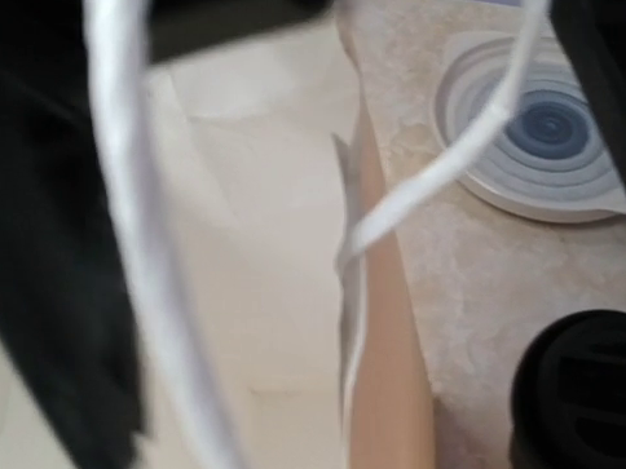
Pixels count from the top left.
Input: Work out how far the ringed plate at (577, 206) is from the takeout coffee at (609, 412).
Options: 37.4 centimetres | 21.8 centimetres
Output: 21.8 centimetres
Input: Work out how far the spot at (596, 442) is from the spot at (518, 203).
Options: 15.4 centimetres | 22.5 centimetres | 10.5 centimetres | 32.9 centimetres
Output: 22.5 centimetres
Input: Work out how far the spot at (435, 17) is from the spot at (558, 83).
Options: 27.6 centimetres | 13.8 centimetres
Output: 13.8 centimetres
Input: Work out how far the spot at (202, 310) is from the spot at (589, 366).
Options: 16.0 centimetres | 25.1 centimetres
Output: 25.1 centimetres
